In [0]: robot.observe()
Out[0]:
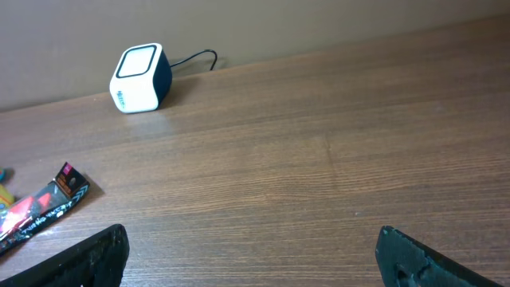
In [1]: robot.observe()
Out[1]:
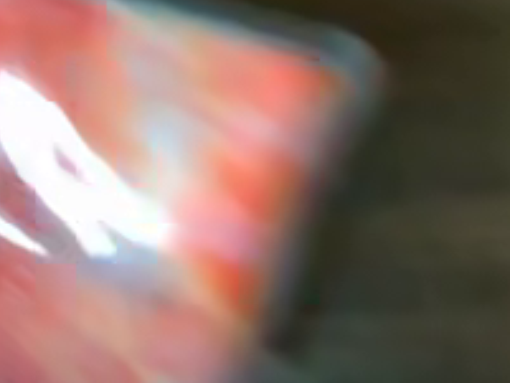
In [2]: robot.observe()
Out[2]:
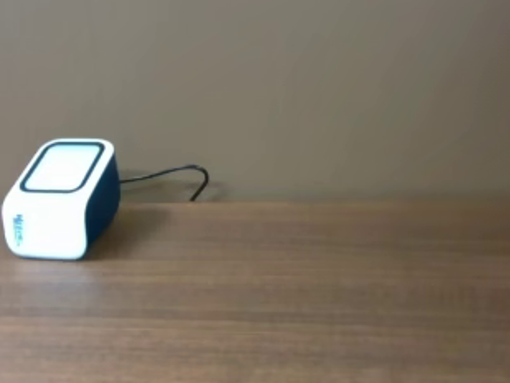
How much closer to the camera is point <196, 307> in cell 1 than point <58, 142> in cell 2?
51.8 cm
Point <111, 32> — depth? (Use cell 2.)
Approximately 59.6 cm
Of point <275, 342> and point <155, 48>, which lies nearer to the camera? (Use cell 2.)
Point <275, 342>
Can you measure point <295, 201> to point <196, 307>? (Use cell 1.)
Approximately 1.3 cm
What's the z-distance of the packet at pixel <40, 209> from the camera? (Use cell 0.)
Approximately 31.0 cm
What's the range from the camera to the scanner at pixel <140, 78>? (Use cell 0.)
Approximately 45.7 cm
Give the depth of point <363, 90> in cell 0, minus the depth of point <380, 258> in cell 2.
-11.7 cm
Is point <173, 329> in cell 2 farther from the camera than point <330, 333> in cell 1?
Yes
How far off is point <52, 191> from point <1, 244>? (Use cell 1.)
Approximately 0.8 cm
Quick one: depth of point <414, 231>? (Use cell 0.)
Approximately 21.6 cm
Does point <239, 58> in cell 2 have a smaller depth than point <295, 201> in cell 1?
No
